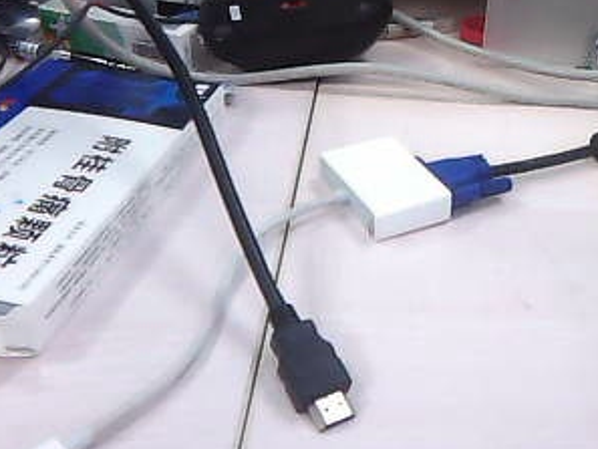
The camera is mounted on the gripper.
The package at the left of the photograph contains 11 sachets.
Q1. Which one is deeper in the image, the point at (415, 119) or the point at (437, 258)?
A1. The point at (415, 119).

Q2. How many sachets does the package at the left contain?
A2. 11 sachets

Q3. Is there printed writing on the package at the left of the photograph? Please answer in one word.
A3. Yes

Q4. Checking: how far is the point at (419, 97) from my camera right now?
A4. About 49.6 centimeters.

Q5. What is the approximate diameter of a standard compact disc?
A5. 12 centimetres

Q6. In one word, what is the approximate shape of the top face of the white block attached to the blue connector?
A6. Square

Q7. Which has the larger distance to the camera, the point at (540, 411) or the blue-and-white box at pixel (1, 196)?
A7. The blue-and-white box at pixel (1, 196).

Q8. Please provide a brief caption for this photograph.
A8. Cables and an adapter on a desk

